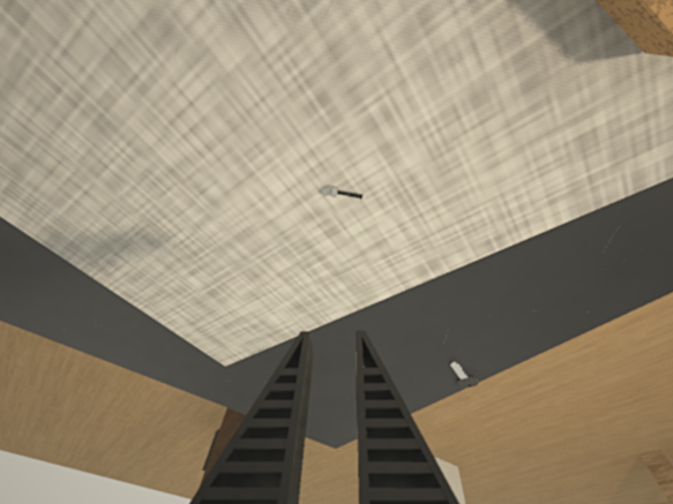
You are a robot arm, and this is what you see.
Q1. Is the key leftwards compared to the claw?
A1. No.

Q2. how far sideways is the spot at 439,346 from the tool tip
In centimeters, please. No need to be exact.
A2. right 10

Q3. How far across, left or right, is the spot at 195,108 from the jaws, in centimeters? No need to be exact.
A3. left 9

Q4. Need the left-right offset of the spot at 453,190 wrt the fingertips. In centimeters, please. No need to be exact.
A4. right 8

